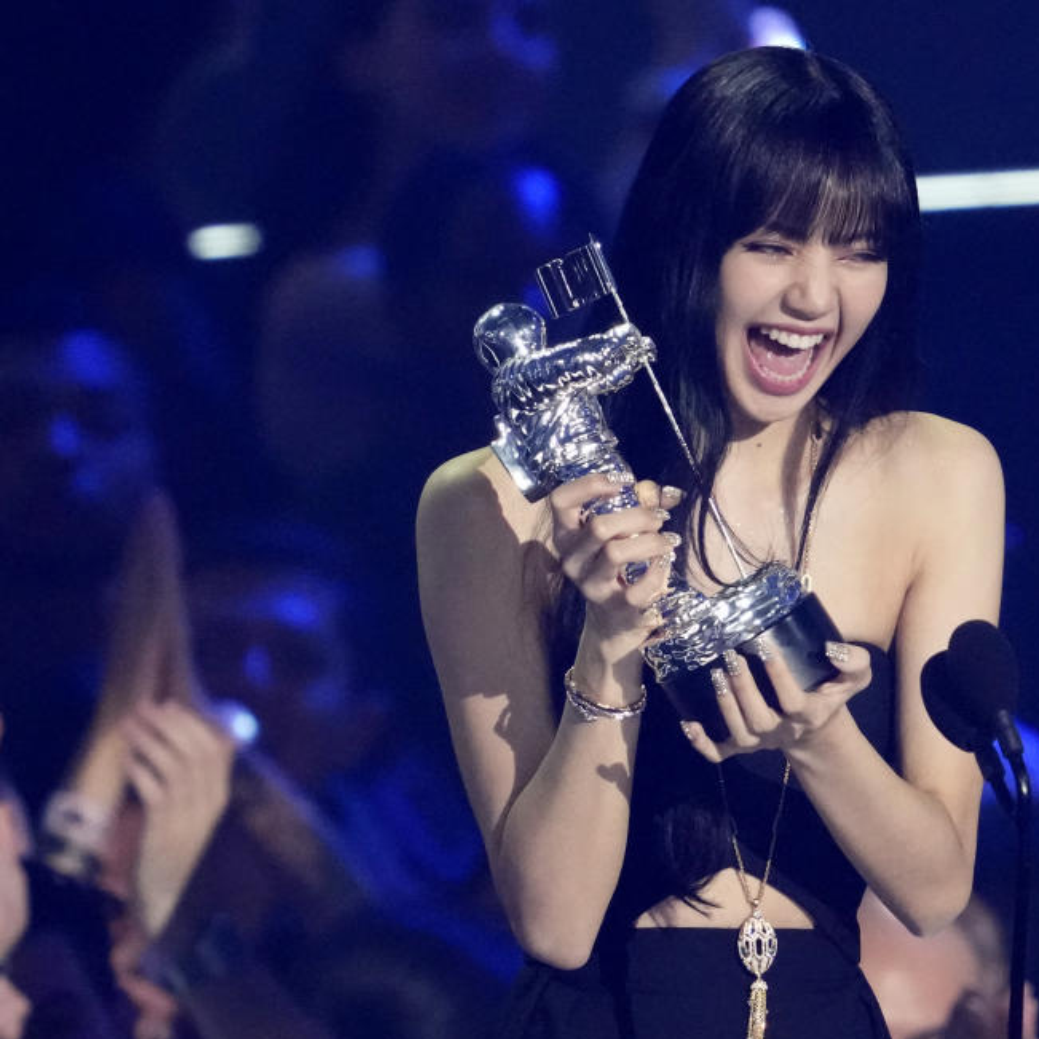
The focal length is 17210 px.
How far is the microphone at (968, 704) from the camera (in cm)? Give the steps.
Edges: (991, 623), (1007, 810)
Actual span parallel to the image plane ≈ 11.0 cm
Apparent span = √((1007 - 991)² + (810 - 623)²) = 188 px
Depth = focal length · actual span / apparent span = 17210 · 11.0 / 188 = 1007.0 cm
